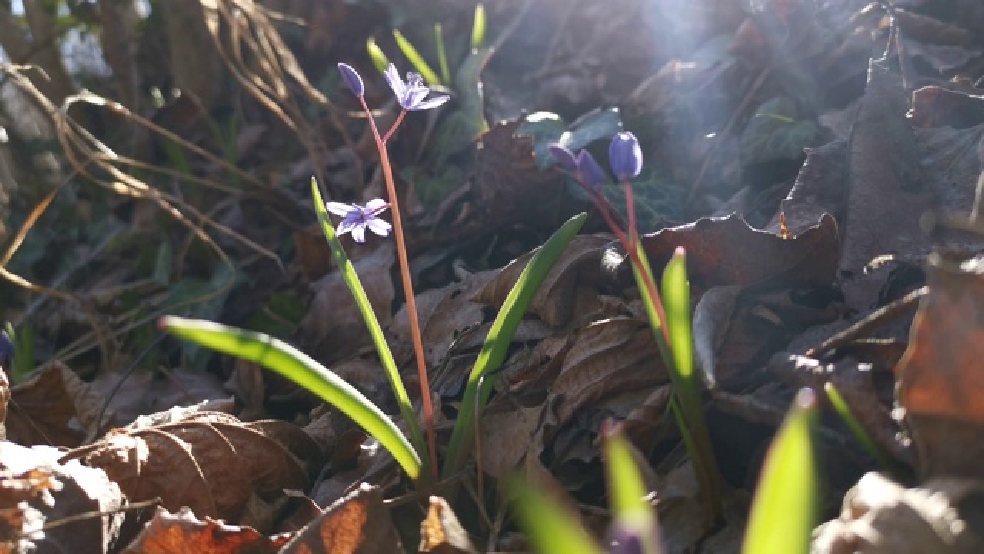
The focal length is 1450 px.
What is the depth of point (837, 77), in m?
0.538
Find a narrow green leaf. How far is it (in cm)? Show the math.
Position in the image: (369, 323)
Opposite edges: (311, 179), (428, 462)
Size in pixels = √((428 − 311)² + (462 − 179)²) = 306 px
True size ≈ 8.1 cm
Depth = focal length × true size ÷ size in pixels = 1450 × 8.1 ÷ 306 = 38.4 cm
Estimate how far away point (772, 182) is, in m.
0.507
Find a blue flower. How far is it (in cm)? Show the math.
Position in the image: (412, 91)
Opposite edges: (386, 74), (438, 105)
Size in pixels = √((438 − 386)² + (105 − 74)²) = 61 px
True size ≈ 1.6 cm
Depth = focal length × true size ÷ size in pixels = 1450 × 1.6 ÷ 61 = 38.0 cm
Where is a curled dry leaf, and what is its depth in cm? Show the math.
Position in the image: (203, 465)
Opposite edges: (65, 456), (305, 471)
Size in pixels = √((305 − 65)² + (471 − 456)²) = 240 px
True size ≈ 6.8 cm
Depth = focal length × true size ÷ size in pixels = 1450 × 6.8 ÷ 240 = 41.1 cm
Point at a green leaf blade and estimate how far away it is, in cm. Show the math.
Position in the image: (303, 379)
Opposite edges: (162, 317), (420, 459)
Size in pixels = √((420 − 162)² + (459 − 317)²) = 294 px
True size ≈ 6.9 cm
Depth = focal length × true size ÷ size in pixels = 1450 × 6.9 ÷ 294 = 34.0 cm
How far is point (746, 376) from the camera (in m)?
0.380
